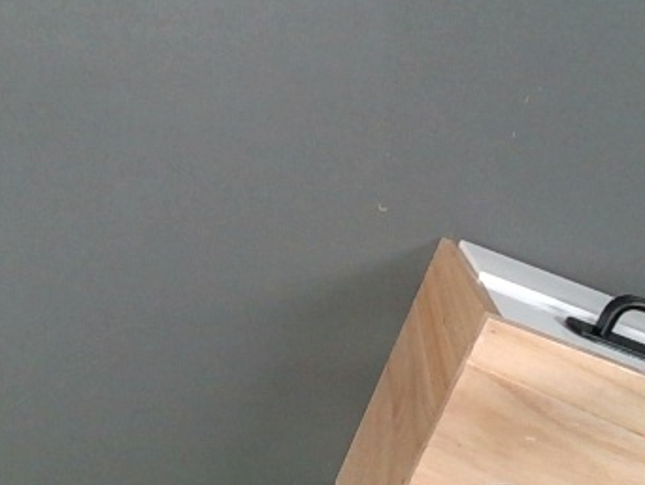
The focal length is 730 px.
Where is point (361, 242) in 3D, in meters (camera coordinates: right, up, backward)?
(0.033, 0.000, -0.635)

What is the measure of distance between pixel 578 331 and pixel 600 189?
0.19m

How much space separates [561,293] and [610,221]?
0.366ft

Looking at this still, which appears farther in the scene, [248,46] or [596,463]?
[248,46]

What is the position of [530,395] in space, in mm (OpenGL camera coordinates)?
(124, -91, -433)

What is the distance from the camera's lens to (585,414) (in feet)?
1.42

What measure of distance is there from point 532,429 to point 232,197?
317 millimetres

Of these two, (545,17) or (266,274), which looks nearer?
(545,17)

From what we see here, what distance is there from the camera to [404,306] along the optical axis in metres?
0.65

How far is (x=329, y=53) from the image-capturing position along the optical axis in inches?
23.63

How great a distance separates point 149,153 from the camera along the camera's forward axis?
2.042ft

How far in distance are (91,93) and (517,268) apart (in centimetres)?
38.0

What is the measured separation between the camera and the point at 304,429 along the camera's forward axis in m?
0.68

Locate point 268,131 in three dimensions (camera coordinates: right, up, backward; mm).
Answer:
(-45, 93, -615)

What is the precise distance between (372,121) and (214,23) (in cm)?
15.2

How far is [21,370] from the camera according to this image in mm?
671

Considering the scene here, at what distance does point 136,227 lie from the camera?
0.64 metres

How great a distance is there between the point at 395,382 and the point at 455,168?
0.18 meters

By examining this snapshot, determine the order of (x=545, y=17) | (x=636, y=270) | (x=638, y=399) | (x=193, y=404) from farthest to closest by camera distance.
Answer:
(x=193, y=404) → (x=636, y=270) → (x=545, y=17) → (x=638, y=399)

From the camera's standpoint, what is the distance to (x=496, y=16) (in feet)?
1.94

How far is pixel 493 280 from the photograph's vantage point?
519mm

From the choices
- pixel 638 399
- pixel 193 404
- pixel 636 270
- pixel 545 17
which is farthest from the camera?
pixel 193 404

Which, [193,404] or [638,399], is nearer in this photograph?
[638,399]
